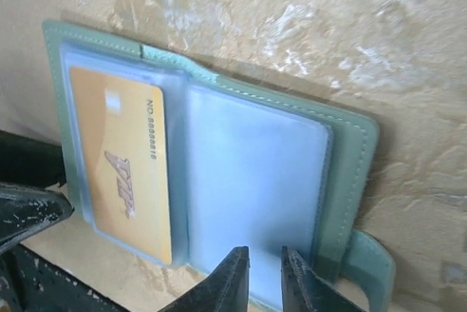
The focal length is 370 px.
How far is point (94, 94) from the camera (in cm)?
16.0
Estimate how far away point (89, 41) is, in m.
0.16
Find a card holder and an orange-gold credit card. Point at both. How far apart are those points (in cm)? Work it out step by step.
Card holder: at (264, 169), depth ≈ 13.6 cm
Orange-gold credit card: at (119, 110), depth ≈ 15.6 cm
Difference across the image ≈ 6.7 cm
Depth difference = 15.6 − 13.6 = 2.0 cm
Distance = √(difference across the image² + depth difference²) = √(6.7² + 2.0²) = 7.0 cm
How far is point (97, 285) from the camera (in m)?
0.27
